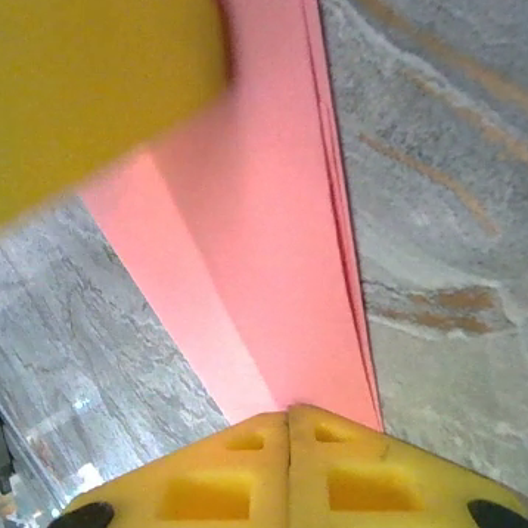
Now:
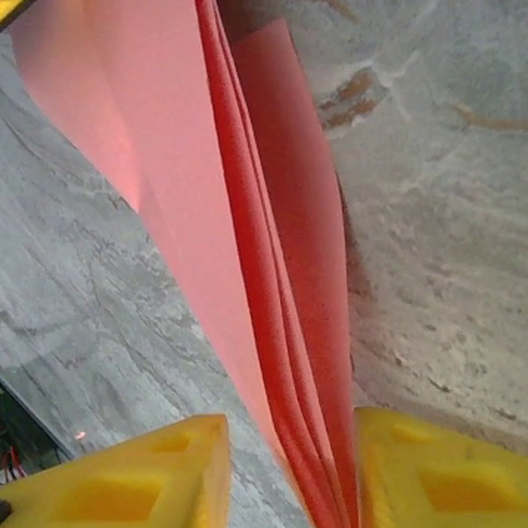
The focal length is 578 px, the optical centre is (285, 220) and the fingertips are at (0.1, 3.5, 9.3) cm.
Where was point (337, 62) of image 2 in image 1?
[447, 262]
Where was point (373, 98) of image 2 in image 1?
[489, 323]
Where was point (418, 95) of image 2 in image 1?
out of view
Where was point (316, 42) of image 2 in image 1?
[424, 226]
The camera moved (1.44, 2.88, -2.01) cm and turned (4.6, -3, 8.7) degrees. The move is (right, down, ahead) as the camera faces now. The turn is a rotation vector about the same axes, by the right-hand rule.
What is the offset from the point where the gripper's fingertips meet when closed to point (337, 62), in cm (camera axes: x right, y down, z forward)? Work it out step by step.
In image 1: (447, 262)
Lens distortion: small
Without the rotation = (447, 262) rotated by (-4.6, 3, -8.7) degrees = (490, 282)
Disparity in y = 282 - 62 = 220 px
Pixels from centre = 282 - 220 = 62 px
Depth = (focal length * move down - pixels from centre * move ahead) / disparity = (578 * 2.88 - 62 * (-2.01)) / 220 = (1664.64 - (-124.62)) / 220 = 1789.26 / 220 = 8.1 cm
Right of the camera = (x - centre x) * depth / focal length = (337 - 285) * 8.1 / 578 = 0.7 cm
Down from the camera = (y - centre y) * depth / focal length = (62 - 220) * 8.1 / 578 = -2.2 cm
Offset = (right, down, depth) - fingertips = (0.7, -2.2, 8.1) - (0.1, 3.5, 9.3) = (0.6, -5.7, -1.2) cm
Between the fingers? no
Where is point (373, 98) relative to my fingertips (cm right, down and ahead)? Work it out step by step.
In image 1: (489, 323)
Lens distortion: small
Without the rotation = (489, 323) rotated by (-4.6, 3, -8.7) degrees = (545, 338)
Disparity in y = 338 - 98 = 240 px
Pixels from centre = 338 - 220 = 118 px
Depth = (focal length * move down - pixels from centre * move ahead) / disparity = (578 * 2.88 - 118 * (-2.01)) / 240 = (1664.64 - (-237.18)) / 240 = 1901.82 / 240 = 7.9 cm
Right of the camera = (x - centre x) * depth / focal length = (373 - 285) * 7.9 / 578 = 1.2 cm
Down from the camera = (y - centre y) * depth / focal length = (98 - 220) * 7.9 / 578 = -1.7 cm
Offset = (right, down, depth) - fingertips = (1.2, -1.7, 7.9) - (0.1, 3.5, 9.3) = (1.1, -5.2, -1.4) cm
Between the fingers? no
